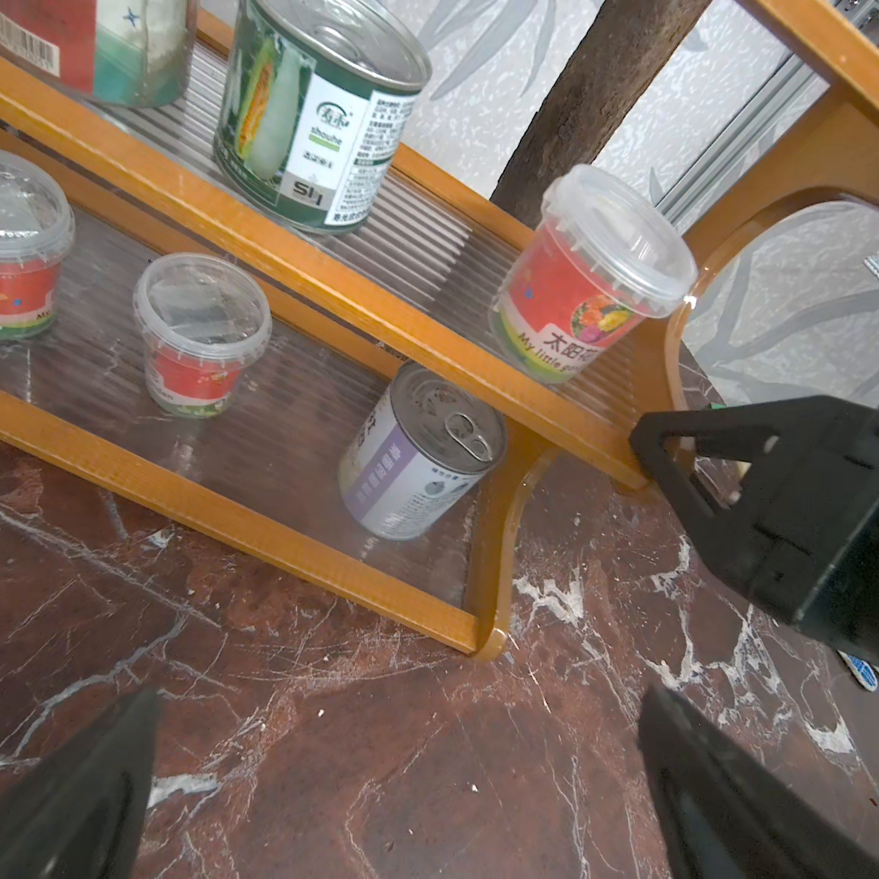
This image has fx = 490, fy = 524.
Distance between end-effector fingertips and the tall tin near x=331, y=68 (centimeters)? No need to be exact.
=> 18
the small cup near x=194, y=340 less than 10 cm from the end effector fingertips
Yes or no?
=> no
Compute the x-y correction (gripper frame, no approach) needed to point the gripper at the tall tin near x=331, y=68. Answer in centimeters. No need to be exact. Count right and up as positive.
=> [-2, 12]
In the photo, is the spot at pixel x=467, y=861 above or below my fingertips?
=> below
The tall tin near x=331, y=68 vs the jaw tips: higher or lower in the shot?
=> higher
